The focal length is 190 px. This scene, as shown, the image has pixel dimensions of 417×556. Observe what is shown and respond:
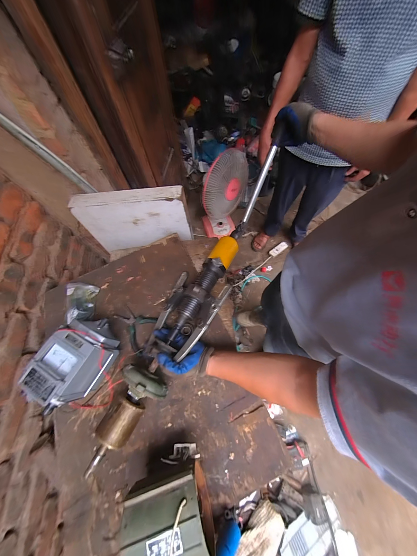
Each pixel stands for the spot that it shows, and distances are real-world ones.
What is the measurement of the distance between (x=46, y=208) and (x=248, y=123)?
1.712m

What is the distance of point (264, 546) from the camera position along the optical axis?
1.257ft

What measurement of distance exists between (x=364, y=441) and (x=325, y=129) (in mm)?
576

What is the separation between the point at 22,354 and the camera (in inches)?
23.34

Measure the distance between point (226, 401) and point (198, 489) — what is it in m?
0.161

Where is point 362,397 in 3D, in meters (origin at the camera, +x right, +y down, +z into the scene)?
(0.160, 0.123, 0.201)

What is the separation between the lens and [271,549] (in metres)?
0.387

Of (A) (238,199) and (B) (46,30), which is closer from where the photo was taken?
(B) (46,30)

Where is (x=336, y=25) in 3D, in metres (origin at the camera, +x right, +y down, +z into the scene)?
(0.348, -0.692, 0.503)

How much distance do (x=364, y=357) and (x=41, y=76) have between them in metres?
0.978

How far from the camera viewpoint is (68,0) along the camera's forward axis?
0.524m

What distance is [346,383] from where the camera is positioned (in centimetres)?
23.1

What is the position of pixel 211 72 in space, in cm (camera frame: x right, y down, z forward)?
(2.7, -200.1, 181.6)

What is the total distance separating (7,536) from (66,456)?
0.280 meters

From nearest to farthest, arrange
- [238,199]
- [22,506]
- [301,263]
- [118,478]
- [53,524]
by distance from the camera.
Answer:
[301,263] → [118,478] → [22,506] → [53,524] → [238,199]

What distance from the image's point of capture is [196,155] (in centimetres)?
157.7

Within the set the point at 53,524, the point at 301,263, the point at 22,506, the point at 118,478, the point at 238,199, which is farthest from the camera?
the point at 238,199

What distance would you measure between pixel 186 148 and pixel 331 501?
239.9 cm

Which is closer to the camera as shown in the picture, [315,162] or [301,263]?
[301,263]

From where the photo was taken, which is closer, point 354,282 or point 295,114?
point 354,282

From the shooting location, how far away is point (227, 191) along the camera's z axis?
3.780 feet

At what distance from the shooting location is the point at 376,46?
0.494 m

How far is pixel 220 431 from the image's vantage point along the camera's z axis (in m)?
0.456
